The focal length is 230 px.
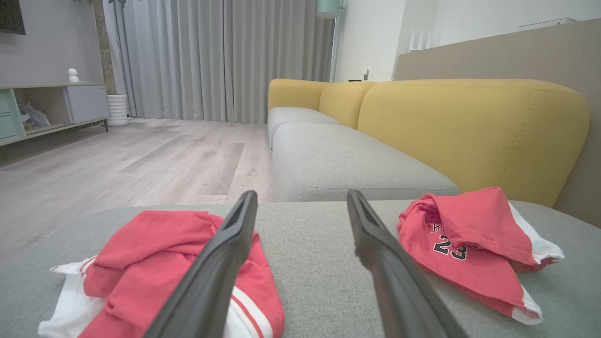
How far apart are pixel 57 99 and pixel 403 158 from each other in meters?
2.65

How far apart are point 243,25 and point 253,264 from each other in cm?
367.4

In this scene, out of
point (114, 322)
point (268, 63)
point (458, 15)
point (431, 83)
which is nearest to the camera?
point (114, 322)

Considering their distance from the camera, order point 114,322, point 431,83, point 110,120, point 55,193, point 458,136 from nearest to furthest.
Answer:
point 114,322, point 458,136, point 431,83, point 55,193, point 110,120

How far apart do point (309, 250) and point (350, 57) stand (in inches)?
112.40

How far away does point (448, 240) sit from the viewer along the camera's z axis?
11.51 inches

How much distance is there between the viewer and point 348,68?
9.001 feet

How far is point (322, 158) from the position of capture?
2.605 feet

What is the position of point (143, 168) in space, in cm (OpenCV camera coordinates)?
(-106.0, -7.3, 152.2)

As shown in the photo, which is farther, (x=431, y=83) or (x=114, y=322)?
(x=431, y=83)

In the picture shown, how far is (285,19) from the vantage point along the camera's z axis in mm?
3142

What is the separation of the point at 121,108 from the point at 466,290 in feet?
11.14

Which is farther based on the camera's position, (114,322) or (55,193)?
(55,193)

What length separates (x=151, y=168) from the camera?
60.40 inches

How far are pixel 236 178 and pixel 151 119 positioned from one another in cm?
253.6

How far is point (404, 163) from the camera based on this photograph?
81.7 centimetres

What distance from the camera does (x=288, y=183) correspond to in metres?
0.74

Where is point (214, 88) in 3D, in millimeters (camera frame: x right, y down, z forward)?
(-1258, -1327, 3311)

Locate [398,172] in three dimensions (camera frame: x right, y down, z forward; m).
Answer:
(0.314, -0.021, 0.732)

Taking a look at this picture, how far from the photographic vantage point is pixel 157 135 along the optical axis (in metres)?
2.37

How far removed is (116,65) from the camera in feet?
9.55

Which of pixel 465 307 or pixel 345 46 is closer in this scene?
pixel 465 307

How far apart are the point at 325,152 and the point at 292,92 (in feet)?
6.88
